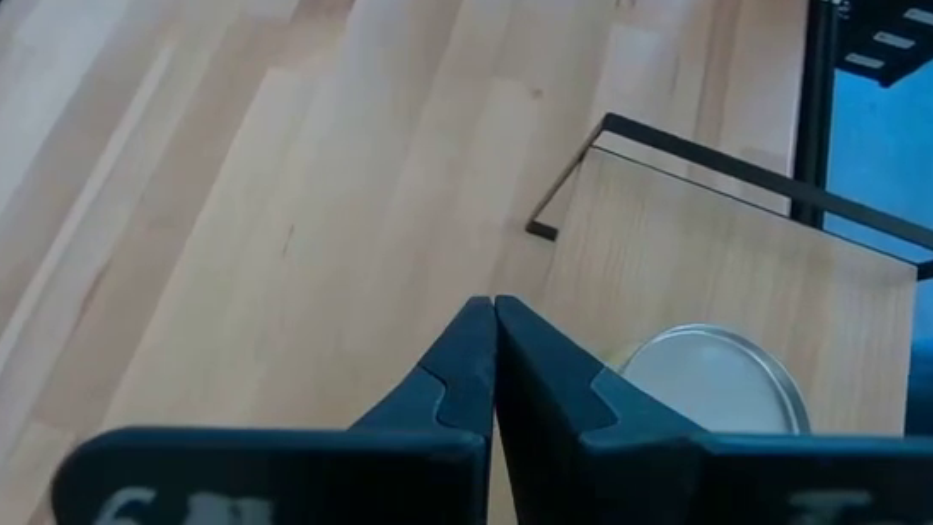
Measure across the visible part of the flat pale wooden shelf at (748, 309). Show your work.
Actual size ≈ 19.8 cm
Opposite edges: (558, 240), (908, 367)
Size in pixels = √((908 − 558)² + (367 − 240)²) = 372 px
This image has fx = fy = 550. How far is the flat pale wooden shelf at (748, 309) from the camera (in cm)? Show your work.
Depth = focal length × actual size / size in pixels = 550 × 19.8 / 372 = 29.3 cm
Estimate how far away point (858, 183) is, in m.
1.452
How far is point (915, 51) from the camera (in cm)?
67.8
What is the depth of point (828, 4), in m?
0.552
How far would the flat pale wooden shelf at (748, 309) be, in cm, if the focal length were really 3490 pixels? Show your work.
Depth = focal length × actual size / size in pixels = 3490 × 19.8 / 372 = 185.8 cm
